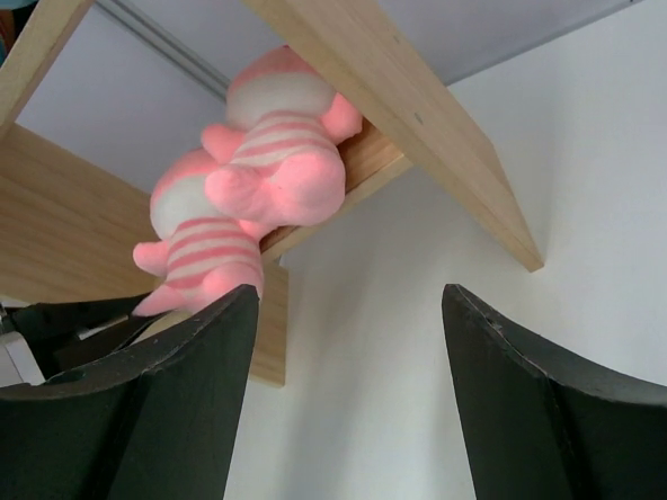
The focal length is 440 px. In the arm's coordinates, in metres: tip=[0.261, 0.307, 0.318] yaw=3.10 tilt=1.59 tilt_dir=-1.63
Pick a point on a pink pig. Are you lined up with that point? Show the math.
Pink pig: pixel (206, 252)
Where the gripper would land if lowered vertically: (628, 463)
Gap right in the picture ≈ -0.175 m
Gap up in the picture ≈ 0.128 m
Picture right, in the arm's axes = (cos(yaw), sin(yaw)) = (cos(3.10), sin(3.10)) = (-0.999, 0.042)
Picture up, in the arm's axes = (-sin(yaw), cos(yaw)) = (-0.042, -0.999)
Move = gap right × picture right + gap up × picture up = -0.175 × (-0.999, 0.042) + 0.128 × (-0.042, -0.999) = (0.169, -0.135) m
Goal = tip + move = (0.261, 0.307) + (0.169, -0.135) = (0.430, 0.172) m
Distance to move = √(0.169² + (-0.135)²) = 0.216 m
Lined up (within 0.02 m)? 0.216 ≥ 0.02, so no
